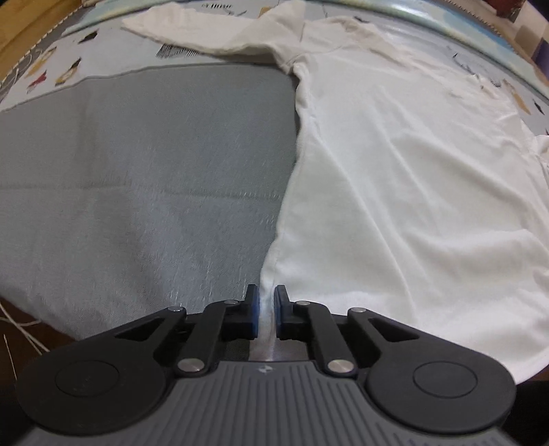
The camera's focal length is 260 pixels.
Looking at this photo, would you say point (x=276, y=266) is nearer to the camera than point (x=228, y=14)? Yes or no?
Yes
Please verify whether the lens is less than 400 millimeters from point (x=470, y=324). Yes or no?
Yes
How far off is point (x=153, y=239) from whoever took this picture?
I'd say 194 millimeters.
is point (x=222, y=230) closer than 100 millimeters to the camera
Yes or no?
No
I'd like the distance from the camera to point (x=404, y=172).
Somewhere near 217 millimeters.
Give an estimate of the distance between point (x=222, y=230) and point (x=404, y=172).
My estimate is 177 millimeters.
